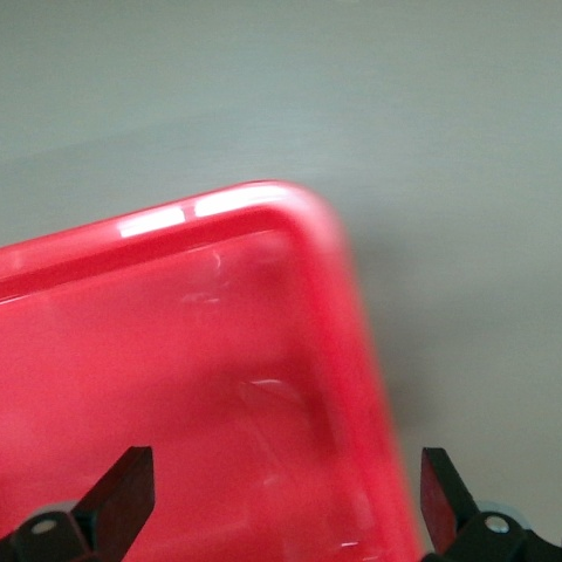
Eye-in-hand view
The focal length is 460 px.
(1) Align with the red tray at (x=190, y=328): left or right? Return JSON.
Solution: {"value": "left"}
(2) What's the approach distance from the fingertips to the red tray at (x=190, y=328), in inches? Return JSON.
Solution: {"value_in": 3.4}
